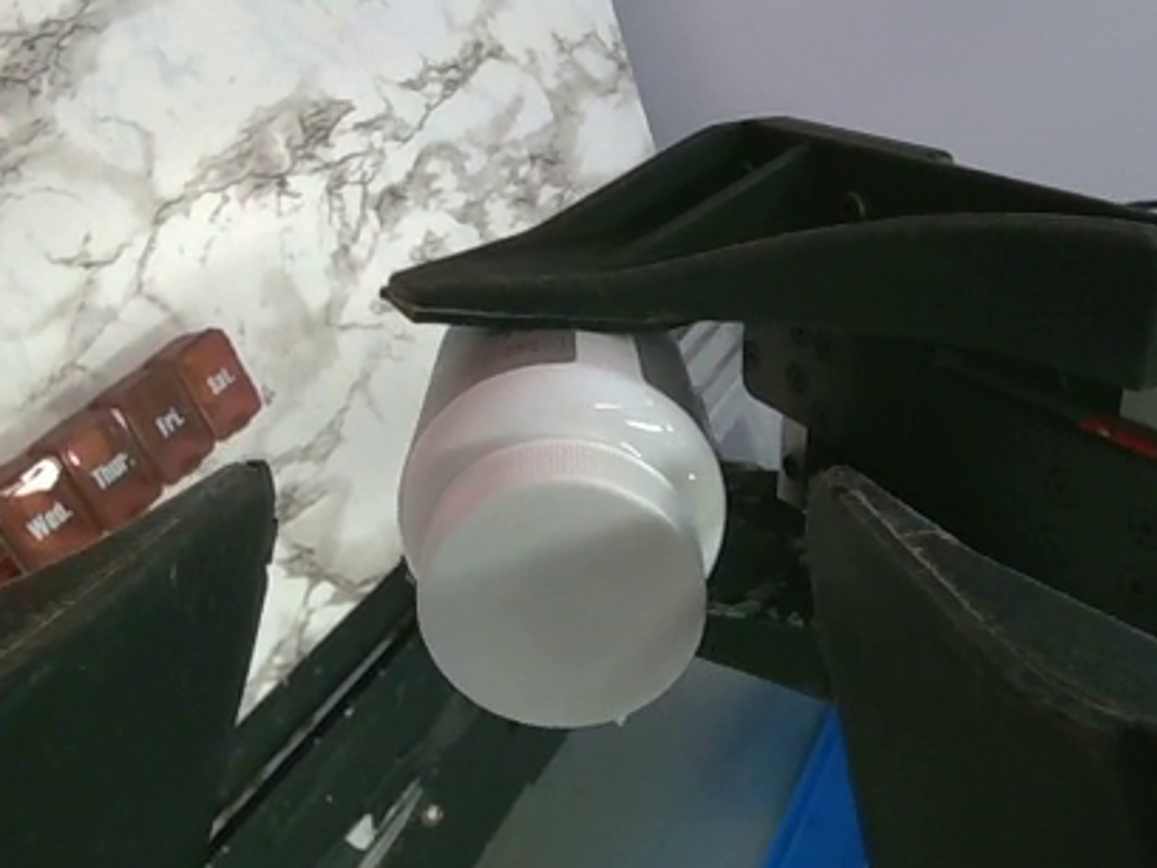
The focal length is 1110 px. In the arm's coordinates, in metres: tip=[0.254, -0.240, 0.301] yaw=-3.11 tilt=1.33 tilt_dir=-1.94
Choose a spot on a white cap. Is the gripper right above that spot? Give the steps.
White cap: pixel (560, 563)
Spot straight below the gripper: (536, 482)
Offset right in the image ≈ 0.001 m
Offset up in the image ≈ -0.011 m
Image right, in the arm's axes = (cos(yaw), sin(yaw)) = (cos(-3.11), sin(-3.11)) = (-1.000, -0.032)
Image up, in the arm's axes = (-sin(yaw), cos(yaw)) = (0.032, -1.000)
Move = offset right × image right + offset up × image up = 0.001 × (-1.000, -0.032) + (-0.011) × (0.032, -1.000) = (-0.001, 0.011) m
Goal = tip + move = (0.254, -0.240) + (-0.001, 0.011) = (0.253, -0.229) m
Length of the move = √((-0.001)² + 0.011²) = 0.011 m
Lined up (within 0.02 m)? 0.011 < 0.02, so yes
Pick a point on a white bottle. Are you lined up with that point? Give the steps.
White bottle: pixel (560, 486)
Spot straight below the gripper: (536, 482)
Offset right in the image ≈ -0.004 m
Offset up in the image ≈ -0.001 m
Image right, in the arm's axes = (cos(yaw), sin(yaw)) = (cos(-3.11), sin(-3.11)) = (-1.000, -0.032)
Image up, in the arm's axes = (-sin(yaw), cos(yaw)) = (0.032, -1.000)
Move = offset right × image right + offset up × image up = -0.004 × (-1.000, -0.032) + (-0.001) × (0.032, -1.000) = (0.004, 0.001) m
Goal = tip + move = (0.254, -0.240) + (0.004, 0.001) = (0.258, -0.239) m
Length of the move = √(0.004² + 0.001²) = 0.004 m
Lined up (within 0.02 m)? 0.004 < 0.02, so yes
